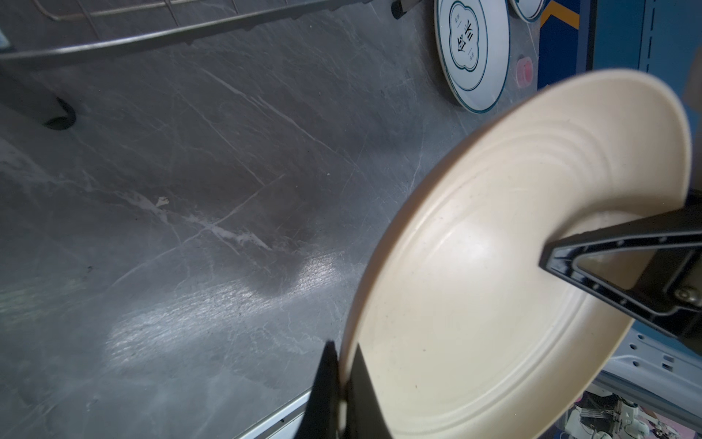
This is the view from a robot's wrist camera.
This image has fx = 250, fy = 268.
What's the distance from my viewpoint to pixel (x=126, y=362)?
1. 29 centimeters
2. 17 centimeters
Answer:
2.
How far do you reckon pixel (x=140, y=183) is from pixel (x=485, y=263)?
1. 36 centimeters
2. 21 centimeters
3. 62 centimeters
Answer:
2.
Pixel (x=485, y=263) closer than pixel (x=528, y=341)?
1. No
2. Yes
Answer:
2.
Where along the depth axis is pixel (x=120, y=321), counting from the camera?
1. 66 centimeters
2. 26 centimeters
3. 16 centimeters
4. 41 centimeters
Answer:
3.
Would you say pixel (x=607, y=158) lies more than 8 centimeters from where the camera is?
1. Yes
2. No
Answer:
1.
